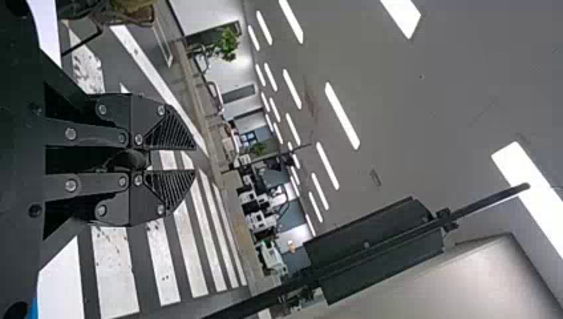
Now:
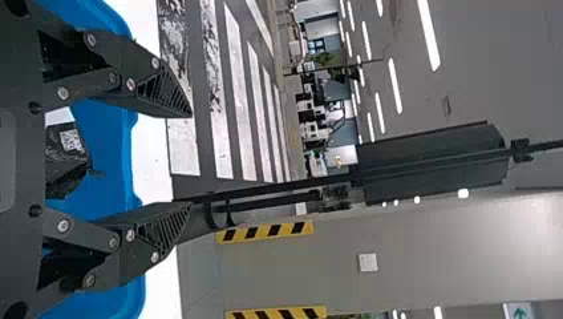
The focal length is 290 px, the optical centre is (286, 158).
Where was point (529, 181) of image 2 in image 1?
[462, 235]
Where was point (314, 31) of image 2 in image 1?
[244, 126]
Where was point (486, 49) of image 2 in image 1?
[392, 128]
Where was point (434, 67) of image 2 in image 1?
[355, 146]
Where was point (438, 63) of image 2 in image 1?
[358, 142]
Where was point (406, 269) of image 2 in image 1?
out of view
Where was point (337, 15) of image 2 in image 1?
[263, 109]
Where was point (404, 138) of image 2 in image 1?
[346, 228]
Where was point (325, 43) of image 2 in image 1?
[257, 134]
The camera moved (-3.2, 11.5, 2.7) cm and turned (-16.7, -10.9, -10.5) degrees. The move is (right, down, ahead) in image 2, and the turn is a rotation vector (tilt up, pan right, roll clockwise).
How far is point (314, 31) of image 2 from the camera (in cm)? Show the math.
Match in image 1: (244, 126)
Lens distortion: small
Corrected for the turn = (244, 126) rotated by (16.7, 10.9, 10.5) degrees = (314, 33)
Shift in y = 33 - 31 = 2 px, too small to triangulate
Estimated depth: about 791.2 cm
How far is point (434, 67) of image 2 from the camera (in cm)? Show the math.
Match in image 1: (355, 146)
Lens distortion: small
Corrected for the turn = (355, 146) rotated by (16.7, 10.9, 10.5) degrees = (432, 74)
Shift in y = 74 - 67 = 7 px, too small to triangulate
Estimated depth: about 412.2 cm
